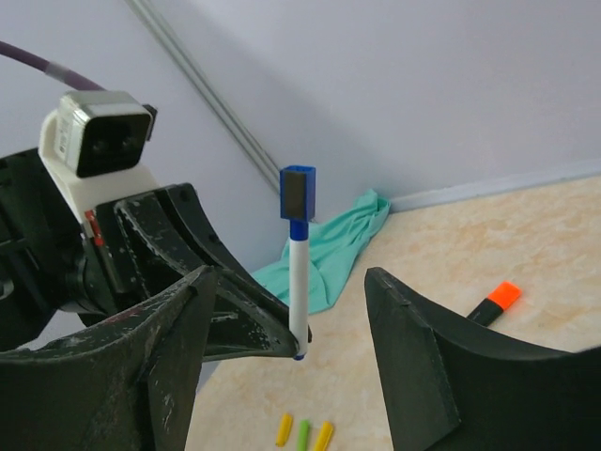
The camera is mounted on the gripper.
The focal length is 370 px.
**Question:** remaining TCP advance to the blue pen cap, in cm? No need to be exact. Just the number.
**Answer:** 4

